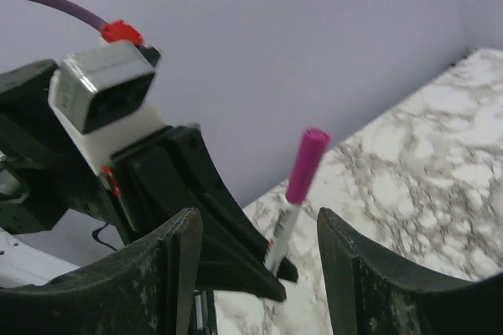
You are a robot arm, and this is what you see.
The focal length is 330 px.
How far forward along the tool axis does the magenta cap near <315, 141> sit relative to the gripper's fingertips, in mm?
18 millimeters in the pointing direction.
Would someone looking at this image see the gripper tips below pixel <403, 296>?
No.
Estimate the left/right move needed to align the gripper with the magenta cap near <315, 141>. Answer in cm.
Around 2.5 centimeters to the right.
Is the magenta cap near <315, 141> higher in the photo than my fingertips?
Yes.
